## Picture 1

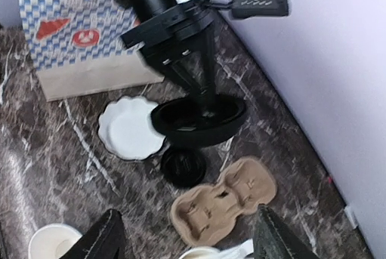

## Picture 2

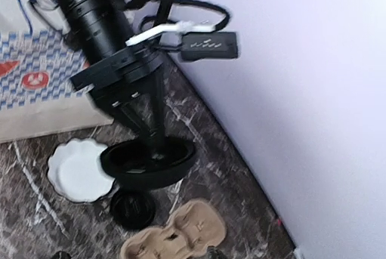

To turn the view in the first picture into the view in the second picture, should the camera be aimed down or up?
Up
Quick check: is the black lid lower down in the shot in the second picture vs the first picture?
Yes
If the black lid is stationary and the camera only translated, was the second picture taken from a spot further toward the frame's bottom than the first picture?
No
